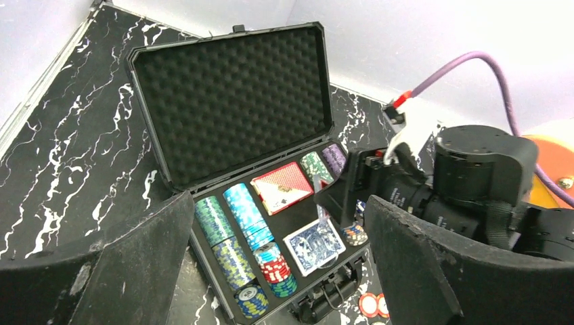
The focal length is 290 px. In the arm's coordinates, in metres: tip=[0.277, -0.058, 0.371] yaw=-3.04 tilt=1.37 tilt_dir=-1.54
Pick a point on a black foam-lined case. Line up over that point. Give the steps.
Black foam-lined case: at (232, 89)
Spot straight below the gripper: (199, 278)
Gap right in the picture ≈ 0.004 m
Gap up in the picture ≈ 0.272 m
Picture right, in the arm's axes = (cos(yaw), sin(yaw)) = (cos(-3.04), sin(-3.04)) = (-0.995, -0.101)
Picture up, in the arm's axes = (-sin(yaw), cos(yaw)) = (0.101, -0.995)
Move = gap right · picture right + gap up · picture up = 0.004 · (-0.995, -0.101) + 0.272 · (0.101, -0.995) = (0.023, -0.271) m
New position = tip + move = (0.277, -0.058) + (0.023, -0.271) = (0.300, -0.329) m
Distance to move = √(0.023² + (-0.271)²) = 0.272 m
Lined up before the move (within 0.02 m)? 0.272 ≥ 0.02, so no
